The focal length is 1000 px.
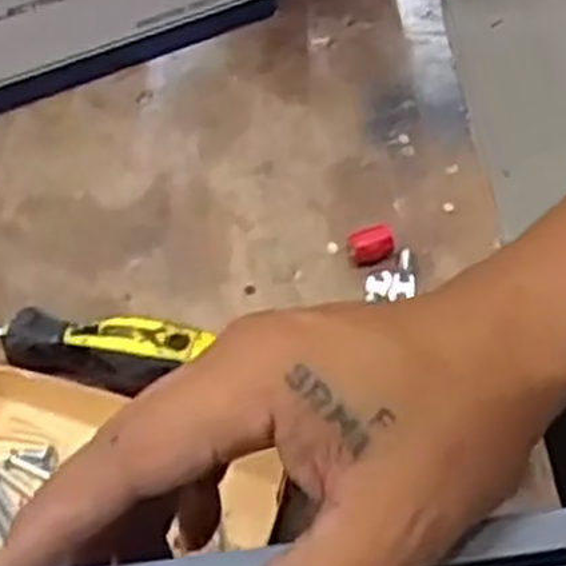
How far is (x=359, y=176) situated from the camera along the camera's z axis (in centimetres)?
54.3

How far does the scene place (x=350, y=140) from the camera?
1.845 feet

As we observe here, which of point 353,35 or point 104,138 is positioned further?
point 353,35

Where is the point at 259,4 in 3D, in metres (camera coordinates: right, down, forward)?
(-0.015, -0.181, 0.632)

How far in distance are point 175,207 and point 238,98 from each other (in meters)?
0.097

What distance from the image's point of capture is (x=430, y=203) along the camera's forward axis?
1.719 feet

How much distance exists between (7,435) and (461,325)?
23.5 cm

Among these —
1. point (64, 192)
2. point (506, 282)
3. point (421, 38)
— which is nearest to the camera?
point (506, 282)

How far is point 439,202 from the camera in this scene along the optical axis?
0.524 meters

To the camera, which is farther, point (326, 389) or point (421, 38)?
point (421, 38)

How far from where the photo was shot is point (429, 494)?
0.272 meters

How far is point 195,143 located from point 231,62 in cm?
8.1

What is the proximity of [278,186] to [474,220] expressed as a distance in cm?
10.7

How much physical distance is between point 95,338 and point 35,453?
5.2 centimetres

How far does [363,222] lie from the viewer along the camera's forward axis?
519 mm

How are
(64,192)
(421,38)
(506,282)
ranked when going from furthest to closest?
1. (421,38)
2. (64,192)
3. (506,282)

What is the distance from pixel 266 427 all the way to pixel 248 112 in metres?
0.337

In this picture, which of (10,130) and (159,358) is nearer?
(159,358)

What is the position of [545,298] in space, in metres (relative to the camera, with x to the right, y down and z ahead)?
(0.080, 0.004, 0.307)

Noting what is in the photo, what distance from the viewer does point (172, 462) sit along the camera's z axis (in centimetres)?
27.4

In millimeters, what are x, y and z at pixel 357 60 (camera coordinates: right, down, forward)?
(47, -140, 617)

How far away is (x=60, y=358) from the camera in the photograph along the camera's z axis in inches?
17.74

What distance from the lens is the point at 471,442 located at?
0.915 feet
